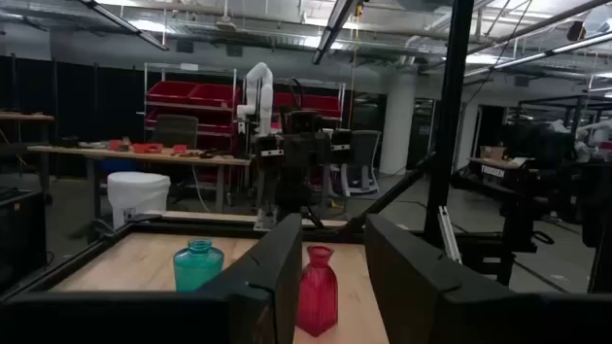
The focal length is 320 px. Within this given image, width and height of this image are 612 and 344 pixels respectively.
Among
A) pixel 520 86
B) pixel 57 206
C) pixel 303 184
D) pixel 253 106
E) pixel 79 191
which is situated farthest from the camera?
pixel 520 86

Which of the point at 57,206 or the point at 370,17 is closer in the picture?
the point at 57,206

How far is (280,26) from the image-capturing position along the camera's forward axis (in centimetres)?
460.6

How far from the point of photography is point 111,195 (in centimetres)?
235.2

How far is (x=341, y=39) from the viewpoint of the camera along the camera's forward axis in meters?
4.760

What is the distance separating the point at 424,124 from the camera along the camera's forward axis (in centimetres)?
547.7

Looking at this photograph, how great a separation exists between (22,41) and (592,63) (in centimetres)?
864.6

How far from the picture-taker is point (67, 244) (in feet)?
8.146

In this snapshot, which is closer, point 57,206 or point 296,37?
point 57,206

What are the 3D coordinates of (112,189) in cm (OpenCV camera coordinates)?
(-144.1, 13.4, 233.4)

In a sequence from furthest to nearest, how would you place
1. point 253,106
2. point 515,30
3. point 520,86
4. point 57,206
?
1. point 520,86
2. point 515,30
3. point 57,206
4. point 253,106

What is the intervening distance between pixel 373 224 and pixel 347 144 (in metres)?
0.529

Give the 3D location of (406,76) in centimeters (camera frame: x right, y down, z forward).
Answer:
(172.4, -163.9, 536.9)

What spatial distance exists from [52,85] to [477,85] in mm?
6311

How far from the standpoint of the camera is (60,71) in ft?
13.397

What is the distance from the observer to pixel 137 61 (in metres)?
4.627

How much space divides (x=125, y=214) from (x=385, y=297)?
2680mm

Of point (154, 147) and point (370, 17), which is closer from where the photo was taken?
point (154, 147)

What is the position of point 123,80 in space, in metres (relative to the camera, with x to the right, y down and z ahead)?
(-2.374, -1.197, 4.102)

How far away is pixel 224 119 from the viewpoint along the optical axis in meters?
3.762

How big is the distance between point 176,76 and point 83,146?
1657mm

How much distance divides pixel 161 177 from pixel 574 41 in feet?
19.478

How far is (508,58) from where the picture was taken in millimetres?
5108
